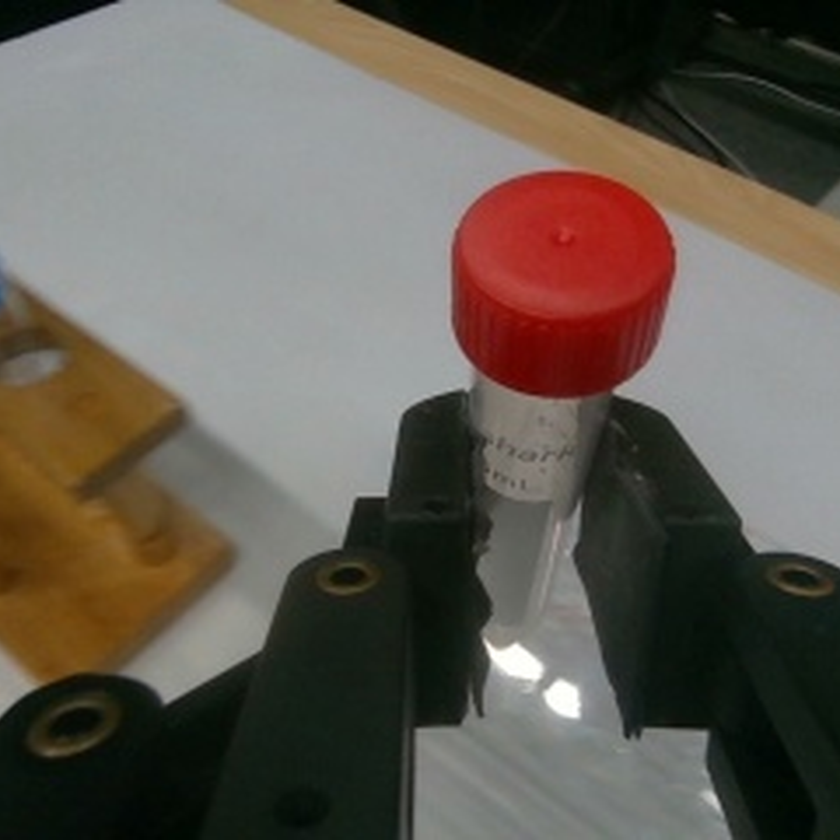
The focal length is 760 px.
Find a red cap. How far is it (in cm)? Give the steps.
Position in the image: (565, 257)
Endpoints: (563, 173), (563, 393)
Apparent size = 393 − 173 = 220 px
Real size ≈ 2.2 cm
Distance = focal length × real size ÷ apparent size = 760 × 2.2 ÷ 220 = 7.6 cm
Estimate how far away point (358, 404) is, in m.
0.31
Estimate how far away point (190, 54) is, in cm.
49.3
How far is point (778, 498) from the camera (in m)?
0.29
